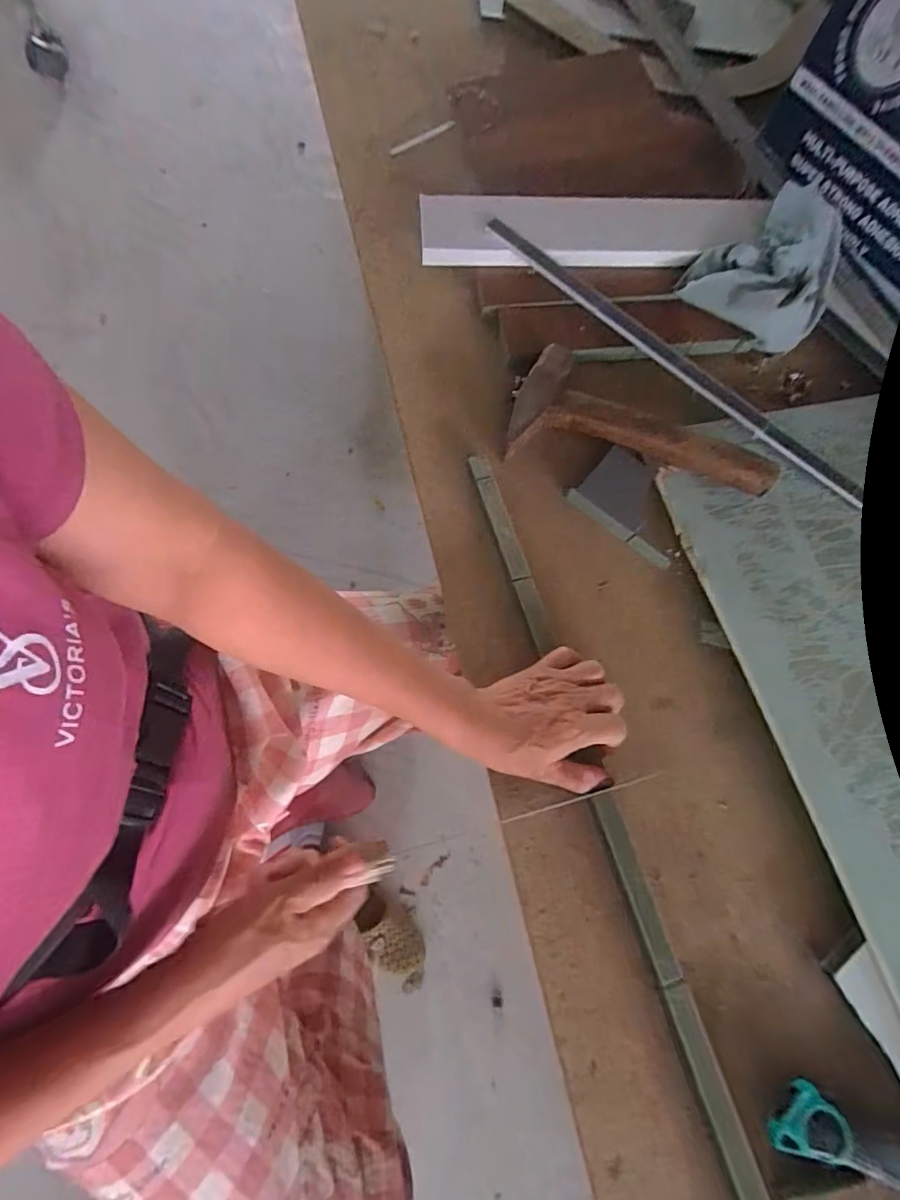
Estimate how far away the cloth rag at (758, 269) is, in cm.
54.1
